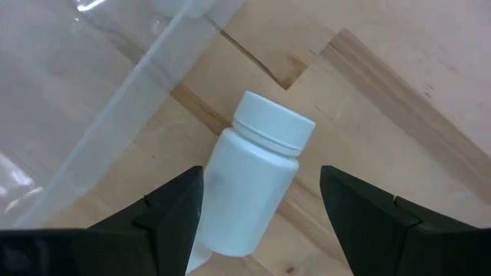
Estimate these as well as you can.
Prompt: Which vertical direction in the image should the gripper move in to avoid contact with the white cap at (275, 126)?
Response: Down.

Prompt: Determine whether the bottle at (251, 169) is down or up from the white cap at (275, 126) in the image.
Response: Down.

